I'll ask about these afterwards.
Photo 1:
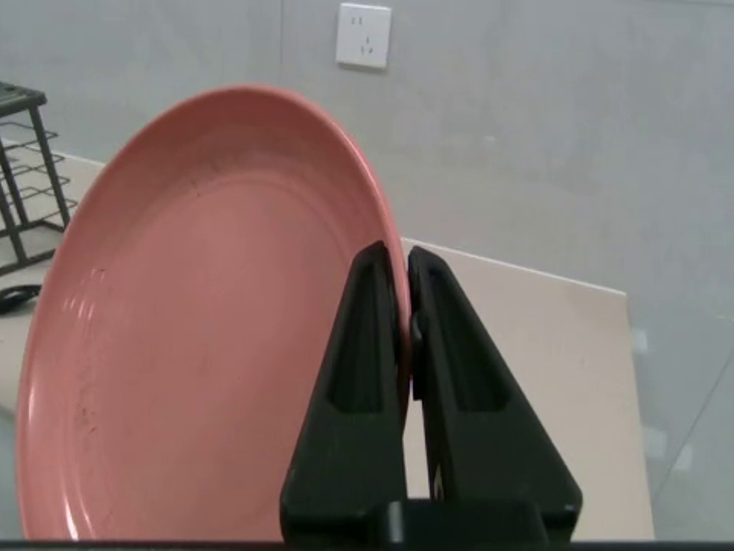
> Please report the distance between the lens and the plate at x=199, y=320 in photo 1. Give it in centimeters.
16.8
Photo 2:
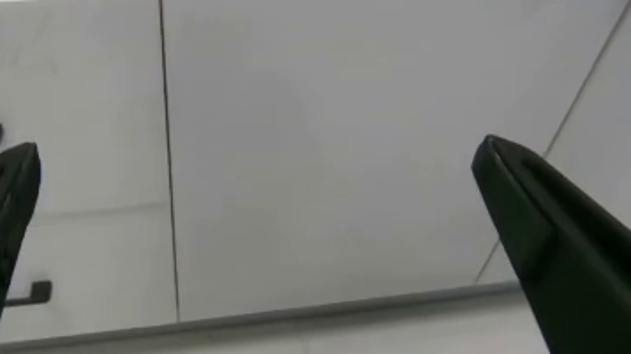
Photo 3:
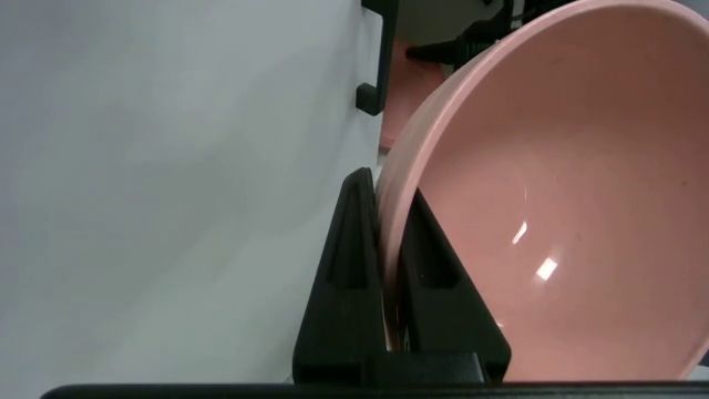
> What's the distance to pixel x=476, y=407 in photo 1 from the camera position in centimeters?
8.0
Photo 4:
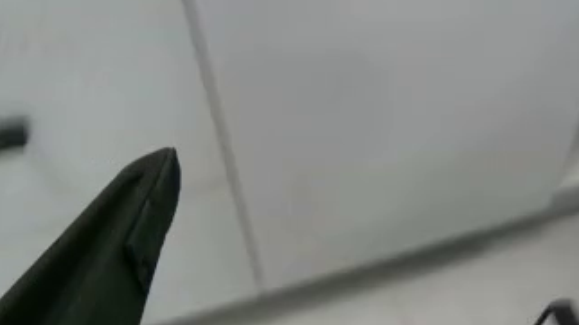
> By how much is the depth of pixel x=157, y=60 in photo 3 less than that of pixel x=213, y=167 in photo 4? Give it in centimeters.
37.6
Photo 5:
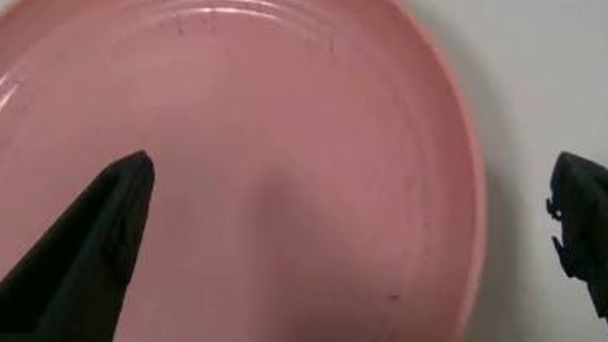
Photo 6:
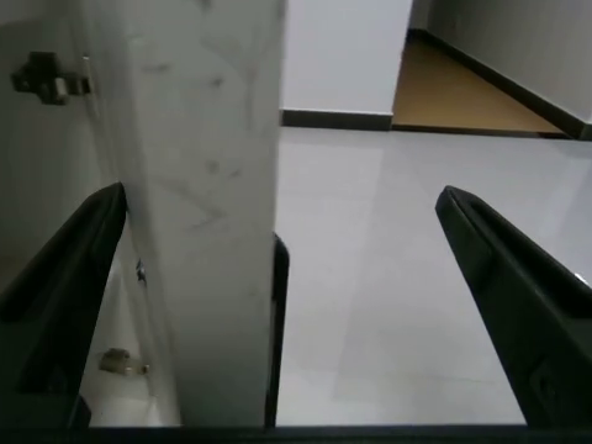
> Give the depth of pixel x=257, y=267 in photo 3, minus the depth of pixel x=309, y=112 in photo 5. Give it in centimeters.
16.0
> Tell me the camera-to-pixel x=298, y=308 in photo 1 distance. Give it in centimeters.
14.7
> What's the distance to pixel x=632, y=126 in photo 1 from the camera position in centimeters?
66.0
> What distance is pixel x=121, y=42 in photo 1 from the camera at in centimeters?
94.2
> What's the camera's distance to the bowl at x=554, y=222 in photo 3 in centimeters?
16.6
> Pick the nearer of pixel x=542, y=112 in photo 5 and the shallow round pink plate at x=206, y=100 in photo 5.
pixel x=542, y=112 in photo 5
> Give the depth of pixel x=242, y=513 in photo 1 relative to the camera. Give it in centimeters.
14.0
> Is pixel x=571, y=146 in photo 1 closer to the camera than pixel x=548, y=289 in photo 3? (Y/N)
N.
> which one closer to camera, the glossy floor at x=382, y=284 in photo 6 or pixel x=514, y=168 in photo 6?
glossy floor at x=382, y=284 in photo 6
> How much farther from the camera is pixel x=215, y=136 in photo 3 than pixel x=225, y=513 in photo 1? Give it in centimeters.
6.4
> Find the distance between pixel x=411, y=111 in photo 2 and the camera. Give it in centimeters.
55.4
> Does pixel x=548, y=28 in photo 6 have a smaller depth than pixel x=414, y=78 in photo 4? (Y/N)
N.
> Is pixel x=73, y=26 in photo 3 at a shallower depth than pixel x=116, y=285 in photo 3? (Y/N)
Y.
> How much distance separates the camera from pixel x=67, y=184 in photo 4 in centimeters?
50.6
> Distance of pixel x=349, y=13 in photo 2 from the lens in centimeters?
46.3
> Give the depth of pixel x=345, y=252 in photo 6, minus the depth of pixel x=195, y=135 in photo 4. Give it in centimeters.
62.8
